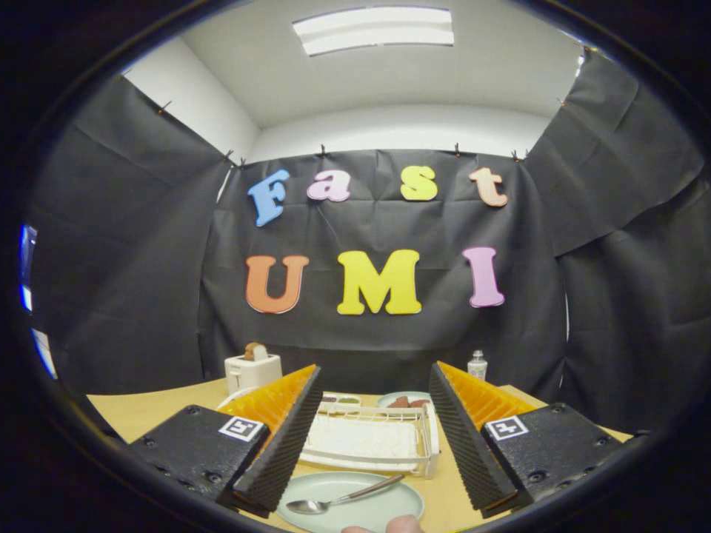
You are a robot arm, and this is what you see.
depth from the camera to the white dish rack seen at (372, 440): 38 cm
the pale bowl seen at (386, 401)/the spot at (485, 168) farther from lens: The spot at (485, 168)
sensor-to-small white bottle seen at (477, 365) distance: 56 cm
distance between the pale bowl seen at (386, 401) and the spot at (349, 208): 95 cm
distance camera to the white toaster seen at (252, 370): 57 cm
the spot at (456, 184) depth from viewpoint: 111 cm
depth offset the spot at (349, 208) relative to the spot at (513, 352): 32 cm
